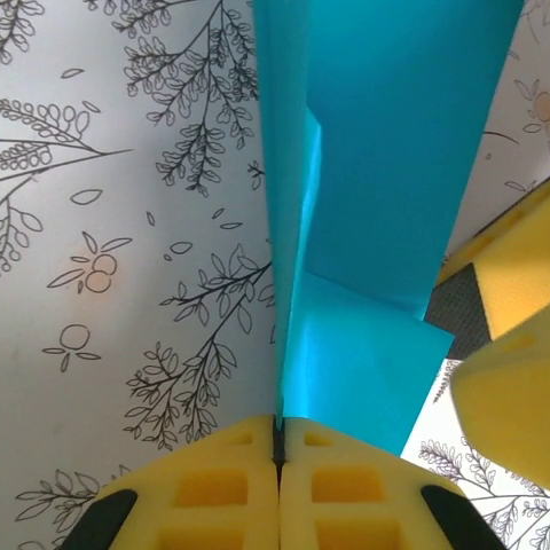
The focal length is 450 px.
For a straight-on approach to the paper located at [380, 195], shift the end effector 0.028 m to the right and 0.039 m up.
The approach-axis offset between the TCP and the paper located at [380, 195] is 0.049 m.
